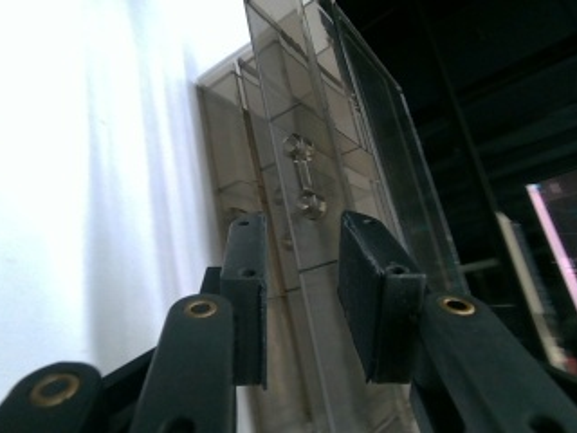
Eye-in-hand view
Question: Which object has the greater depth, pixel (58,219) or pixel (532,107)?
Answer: pixel (532,107)

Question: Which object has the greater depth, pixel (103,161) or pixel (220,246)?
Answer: pixel (220,246)

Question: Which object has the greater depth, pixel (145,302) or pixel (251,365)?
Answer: pixel (145,302)

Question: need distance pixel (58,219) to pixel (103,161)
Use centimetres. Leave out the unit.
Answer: 4.0

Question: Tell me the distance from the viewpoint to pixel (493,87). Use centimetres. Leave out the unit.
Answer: 137.9

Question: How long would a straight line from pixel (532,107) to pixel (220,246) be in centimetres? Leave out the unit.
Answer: 175.6

